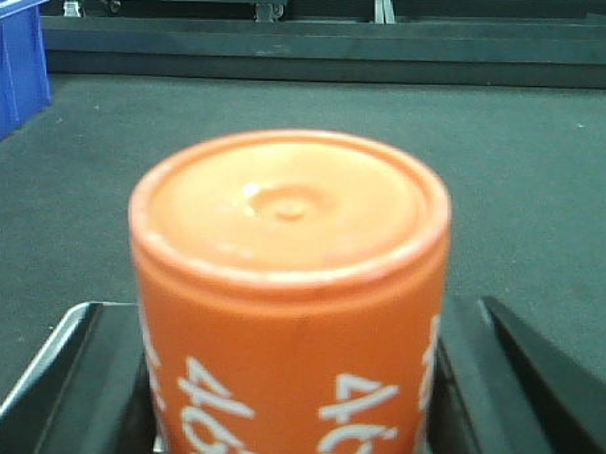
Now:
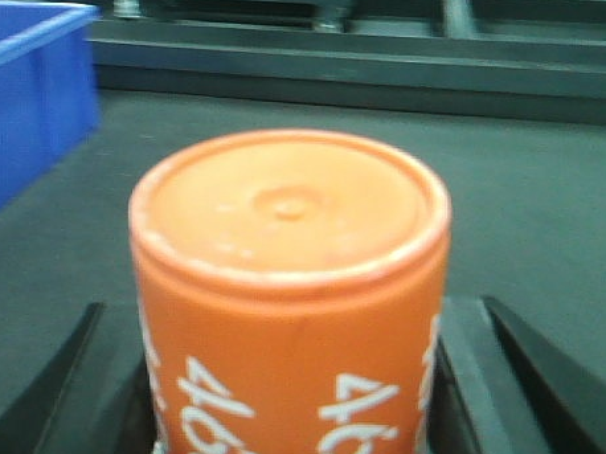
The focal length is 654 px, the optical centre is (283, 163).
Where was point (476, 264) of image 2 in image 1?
hidden
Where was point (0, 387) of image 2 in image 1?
out of view
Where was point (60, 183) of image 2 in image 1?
[20, 144]
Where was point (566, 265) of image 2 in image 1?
[459, 183]
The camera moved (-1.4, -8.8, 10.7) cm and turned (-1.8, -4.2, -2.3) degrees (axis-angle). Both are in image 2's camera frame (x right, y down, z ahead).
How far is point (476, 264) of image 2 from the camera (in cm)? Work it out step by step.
Same point in image 1: hidden, so can't triangulate
Depth by eye ≈ 62.9 cm
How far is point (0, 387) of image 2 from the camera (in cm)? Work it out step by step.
Same point in image 1: out of view, so can't triangulate
Depth by eye ≈ 48.6 cm
